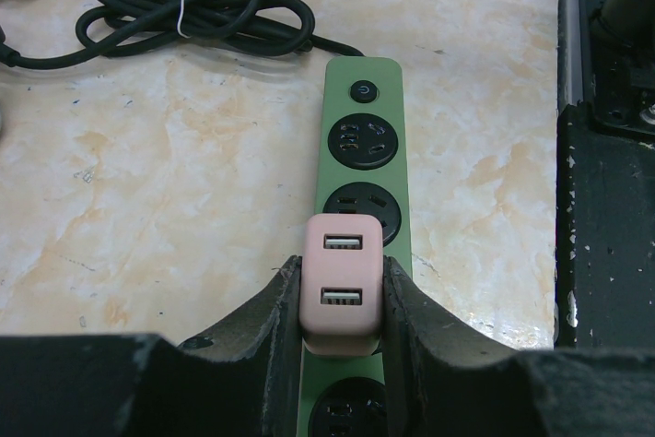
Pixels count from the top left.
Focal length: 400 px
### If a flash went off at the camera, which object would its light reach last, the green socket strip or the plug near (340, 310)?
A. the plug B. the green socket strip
B. the green socket strip

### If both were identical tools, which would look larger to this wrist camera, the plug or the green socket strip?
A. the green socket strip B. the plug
B. the plug

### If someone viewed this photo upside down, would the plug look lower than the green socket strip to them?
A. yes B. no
B. no

